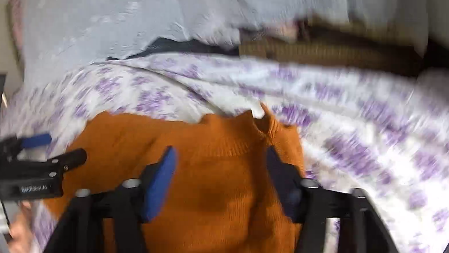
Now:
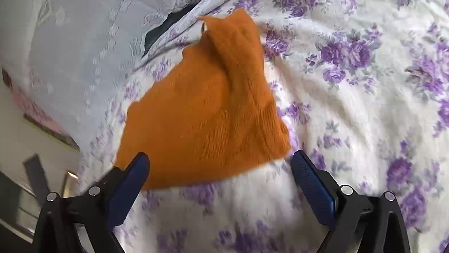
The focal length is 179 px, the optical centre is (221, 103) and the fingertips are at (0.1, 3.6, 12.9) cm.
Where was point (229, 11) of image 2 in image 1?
[274, 109]
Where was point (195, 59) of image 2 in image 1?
[219, 142]
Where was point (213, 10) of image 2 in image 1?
[256, 92]
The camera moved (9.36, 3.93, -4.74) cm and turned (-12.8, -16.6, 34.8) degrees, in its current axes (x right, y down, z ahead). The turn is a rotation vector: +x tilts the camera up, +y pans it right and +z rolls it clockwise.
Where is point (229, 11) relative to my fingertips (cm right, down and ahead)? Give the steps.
In image 1: (274, 109)
Lens distortion: noticeable, but triangulation still works here
Corrected for the turn = (274, 109) rotated by (12.8, 16.6, -34.8) degrees = (317, 14)
Parallax in x = 317 - 229 = 88 px
Pixels from centre = 317 - 221 = 96 px
Depth = (focal length * move right - pixels from centre * move ahead) / parallax = (179 * 9.36 - 96 * (-4.74)) / 88 = (1675.44 - (-455.04)) / 88 = 2130.48 / 88 = 24.2 cm
Right of the camera ~ 1.2 cm
Down from the camera ~ -13.6 cm
From the fingertips = (right, down, depth) - fingertips = (1.2, -13.6, 24.2) - (0.1, 3.6, 12.9) = (1.1, -17.2, 11.3) cm
If I closed now, would that point be between the fingertips? no
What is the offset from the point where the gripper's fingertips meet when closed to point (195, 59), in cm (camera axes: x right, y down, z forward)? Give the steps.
In image 1: (219, 142)
Lens distortion: small
Corrected for the turn = (219, 142) rotated by (12.8, 16.6, -34.8) degrees = (280, 83)
Parallax in x = 280 - 195 = 85 px
Pixels from centre = 280 - 221 = 59 px
Depth = (focal length * move right - pixels from centre * move ahead) / parallax = (179 * 9.36 - 59 * (-4.74)) / 85 = (1675.44 - (-279.66)) / 85 = 1955.1 / 85 = 23.0 cm
Right of the camera = (x - centre x) * depth / focal length = (195 - 221) * 23.0 / 179 = -3.3 cm
Down from the camera = (y - centre y) * depth / focal length = (59 - 103) * 23.0 / 179 = -5.7 cm
From the fingertips = (right, down, depth) - fingertips = (-3.3, -5.7, 23.0) - (0.1, 3.6, 12.9) = (-3.4, -9.3, 10.1) cm
If I closed now, would that point be between the fingertips? no
